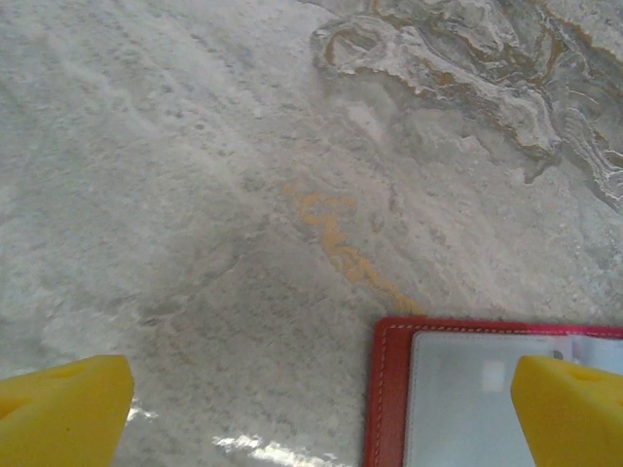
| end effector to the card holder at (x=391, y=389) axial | 0.03 m |
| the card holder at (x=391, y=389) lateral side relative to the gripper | right |
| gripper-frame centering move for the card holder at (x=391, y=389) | 0.03 m to the right, then 0.04 m down |
